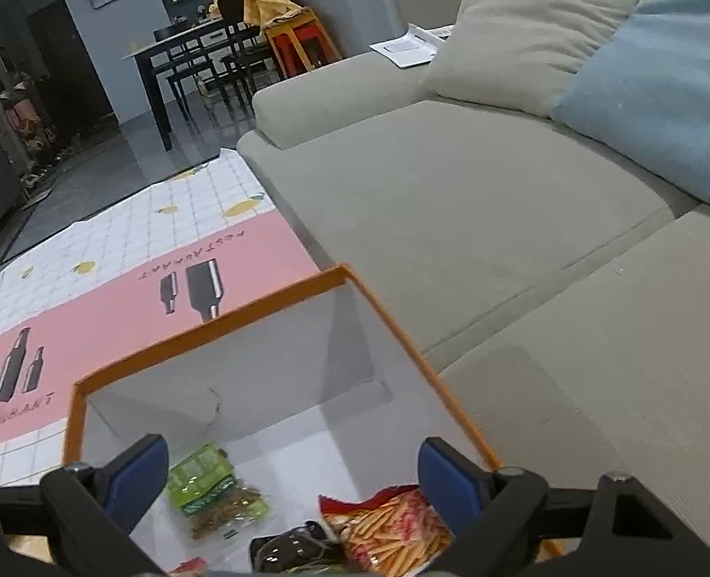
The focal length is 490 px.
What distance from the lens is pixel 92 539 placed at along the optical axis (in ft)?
0.20

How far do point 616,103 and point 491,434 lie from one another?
1.556 ft

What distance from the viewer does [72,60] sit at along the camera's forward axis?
4318mm

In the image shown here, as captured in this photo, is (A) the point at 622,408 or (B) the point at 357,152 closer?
(A) the point at 622,408

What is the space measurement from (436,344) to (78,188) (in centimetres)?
342.3

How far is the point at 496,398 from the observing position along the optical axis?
1.149 ft

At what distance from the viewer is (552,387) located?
342mm

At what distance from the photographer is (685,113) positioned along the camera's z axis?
0.45 m

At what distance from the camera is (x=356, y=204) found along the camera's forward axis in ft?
2.17

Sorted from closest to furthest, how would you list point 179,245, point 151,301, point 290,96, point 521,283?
point 521,283
point 151,301
point 179,245
point 290,96

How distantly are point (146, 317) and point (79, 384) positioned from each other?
0.902 feet

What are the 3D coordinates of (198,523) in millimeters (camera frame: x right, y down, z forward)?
(-103, 157, 292)

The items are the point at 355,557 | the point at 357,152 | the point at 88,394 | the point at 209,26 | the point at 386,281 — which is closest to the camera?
the point at 355,557

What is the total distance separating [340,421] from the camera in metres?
0.36

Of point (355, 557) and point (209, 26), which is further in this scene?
point (209, 26)

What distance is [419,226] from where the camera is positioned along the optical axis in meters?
0.57

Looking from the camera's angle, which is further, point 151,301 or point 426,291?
point 151,301

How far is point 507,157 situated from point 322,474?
19.74 inches

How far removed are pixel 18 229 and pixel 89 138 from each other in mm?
2344

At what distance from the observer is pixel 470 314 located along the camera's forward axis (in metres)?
0.43

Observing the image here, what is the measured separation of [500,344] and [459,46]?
71.1 cm

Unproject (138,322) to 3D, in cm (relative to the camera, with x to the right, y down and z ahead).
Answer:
(-26.0, 3.8, 55.5)

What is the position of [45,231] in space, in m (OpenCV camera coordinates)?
(-1.781, -0.367, 2.462)
